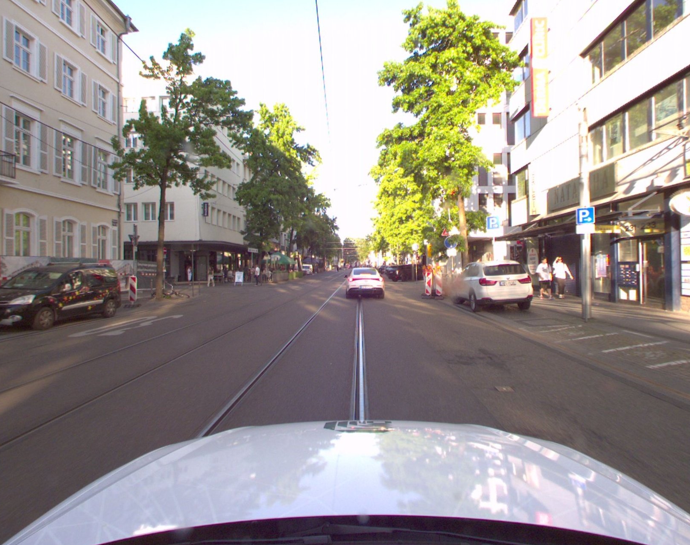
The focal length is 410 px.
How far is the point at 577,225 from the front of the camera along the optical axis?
1075 cm

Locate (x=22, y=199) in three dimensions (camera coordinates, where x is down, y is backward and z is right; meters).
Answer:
(-3.01, -17.51, -13.46)

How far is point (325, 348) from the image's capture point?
7786mm

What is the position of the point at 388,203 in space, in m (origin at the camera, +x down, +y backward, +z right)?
(-6.68, -40.06, 4.31)

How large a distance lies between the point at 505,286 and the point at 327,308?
6165 millimetres

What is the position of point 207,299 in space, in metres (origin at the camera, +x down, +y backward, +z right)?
(1.33, -21.06, -6.89)

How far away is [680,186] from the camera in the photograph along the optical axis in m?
11.8

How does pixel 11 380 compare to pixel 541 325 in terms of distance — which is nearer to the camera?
pixel 11 380

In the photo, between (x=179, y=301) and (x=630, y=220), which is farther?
(x=179, y=301)

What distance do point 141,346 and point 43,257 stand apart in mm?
12944

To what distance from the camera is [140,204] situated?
3640 centimetres

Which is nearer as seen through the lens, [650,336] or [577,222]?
[650,336]

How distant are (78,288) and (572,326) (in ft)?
45.9

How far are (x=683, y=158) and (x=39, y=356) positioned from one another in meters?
15.8

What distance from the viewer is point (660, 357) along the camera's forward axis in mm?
6723

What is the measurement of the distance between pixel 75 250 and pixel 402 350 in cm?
1982

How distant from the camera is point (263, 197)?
36972 millimetres

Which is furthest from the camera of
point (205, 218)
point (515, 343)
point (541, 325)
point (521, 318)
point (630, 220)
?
point (205, 218)

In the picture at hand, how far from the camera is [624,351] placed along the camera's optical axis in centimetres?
727

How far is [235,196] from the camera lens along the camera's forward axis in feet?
154

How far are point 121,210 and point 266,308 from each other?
14.4 meters

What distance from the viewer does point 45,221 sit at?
18701 mm

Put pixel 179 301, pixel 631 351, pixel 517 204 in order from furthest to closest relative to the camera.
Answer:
pixel 517 204 → pixel 179 301 → pixel 631 351
